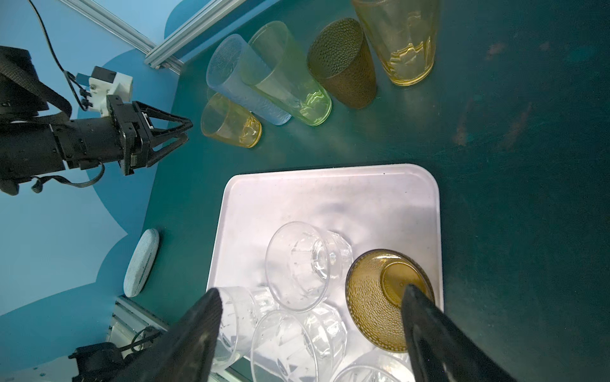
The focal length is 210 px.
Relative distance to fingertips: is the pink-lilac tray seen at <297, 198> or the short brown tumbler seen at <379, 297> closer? The short brown tumbler
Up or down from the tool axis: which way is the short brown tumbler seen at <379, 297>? Down
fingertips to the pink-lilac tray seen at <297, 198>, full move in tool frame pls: 1.2 cm to the left, 10.4 cm down, 24.0 cm forward
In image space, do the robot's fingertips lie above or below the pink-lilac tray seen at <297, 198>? Below
